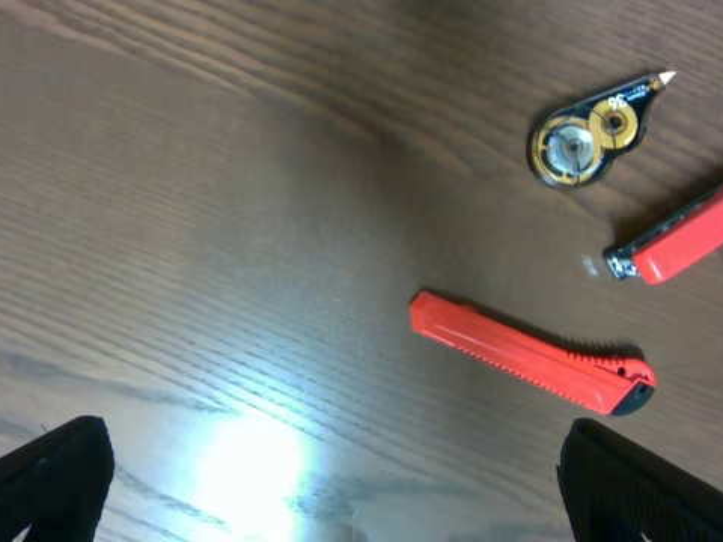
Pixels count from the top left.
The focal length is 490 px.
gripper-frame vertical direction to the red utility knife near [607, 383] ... Down.
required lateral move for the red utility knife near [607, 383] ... Right.
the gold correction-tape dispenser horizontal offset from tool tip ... 6.0 inches to the right.
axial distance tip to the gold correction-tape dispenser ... 8.6 inches.
